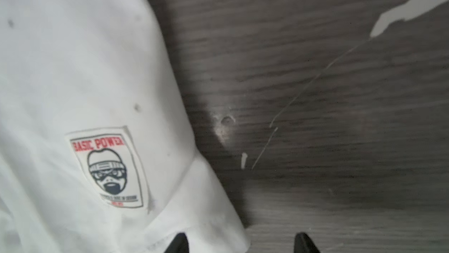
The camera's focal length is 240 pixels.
Input: What direction, left or right, puts the gripper in line with the small square face label?
Output: left
Input: The white cloth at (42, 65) left of the gripper?
Output: yes
Input: What depth would a depth sensor at the camera report for the small square face label (cm)?
Output: 10.7
Input: Along the approach axis only, how far from the fingertips to the white cloth (cm)?
Output: 3.3
Input: In the tool frame, what's the up-or-down component of the offset to the small square face label from the tool axis (cm)?
Output: up 2.2
